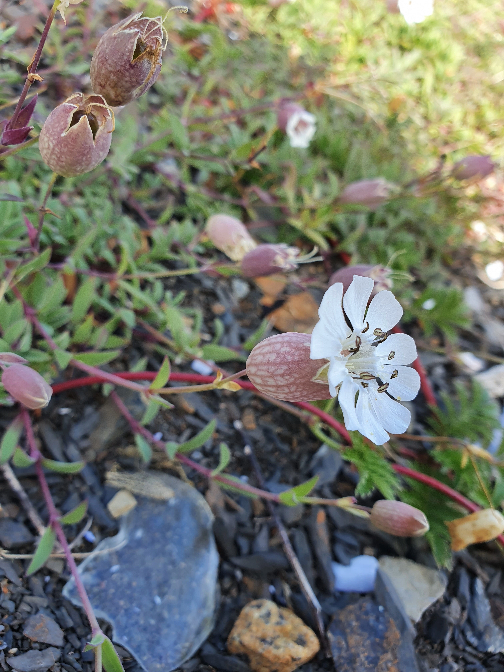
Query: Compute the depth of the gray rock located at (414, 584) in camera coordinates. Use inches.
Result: 6 in
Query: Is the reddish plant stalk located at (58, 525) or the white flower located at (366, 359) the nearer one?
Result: the white flower
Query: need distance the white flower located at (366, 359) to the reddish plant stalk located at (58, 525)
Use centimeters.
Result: 7 cm
